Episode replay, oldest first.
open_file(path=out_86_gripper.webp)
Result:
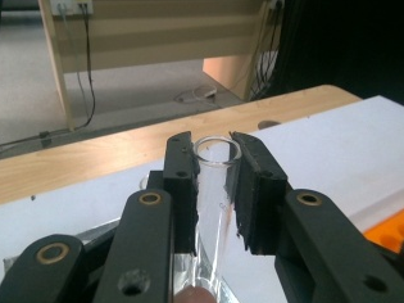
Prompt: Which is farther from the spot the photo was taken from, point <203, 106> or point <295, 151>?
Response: point <203, 106>

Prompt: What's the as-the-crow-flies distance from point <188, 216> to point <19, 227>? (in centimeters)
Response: 22.4

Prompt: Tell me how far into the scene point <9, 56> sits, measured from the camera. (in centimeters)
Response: 238.3

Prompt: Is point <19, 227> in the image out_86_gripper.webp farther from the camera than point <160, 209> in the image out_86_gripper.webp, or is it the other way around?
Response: point <19, 227> in the image out_86_gripper.webp

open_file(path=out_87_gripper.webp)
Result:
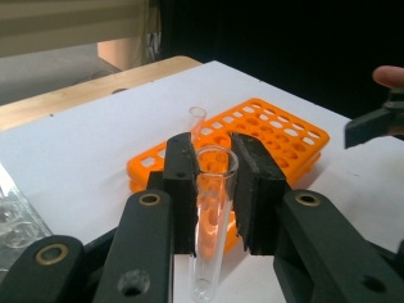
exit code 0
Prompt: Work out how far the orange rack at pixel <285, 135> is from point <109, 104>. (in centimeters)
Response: 27.4

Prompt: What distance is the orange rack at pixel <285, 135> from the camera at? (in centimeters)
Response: 35.6

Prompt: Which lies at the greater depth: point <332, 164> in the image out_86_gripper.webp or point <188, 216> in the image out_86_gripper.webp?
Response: point <332, 164> in the image out_86_gripper.webp

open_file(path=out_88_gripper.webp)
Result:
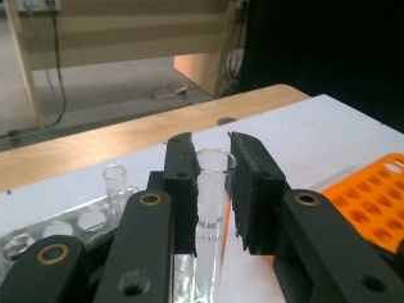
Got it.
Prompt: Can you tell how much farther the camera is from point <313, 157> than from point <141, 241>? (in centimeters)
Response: 36.6

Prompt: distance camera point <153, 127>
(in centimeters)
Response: 46.0

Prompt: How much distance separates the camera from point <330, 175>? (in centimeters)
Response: 39.6

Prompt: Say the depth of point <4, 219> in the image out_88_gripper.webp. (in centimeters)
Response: 26.1

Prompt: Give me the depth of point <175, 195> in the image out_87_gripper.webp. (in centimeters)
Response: 8.2

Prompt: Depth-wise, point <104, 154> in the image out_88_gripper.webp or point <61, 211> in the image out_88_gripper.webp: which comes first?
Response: point <61, 211> in the image out_88_gripper.webp

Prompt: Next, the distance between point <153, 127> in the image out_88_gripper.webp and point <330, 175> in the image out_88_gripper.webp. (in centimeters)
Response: 27.6

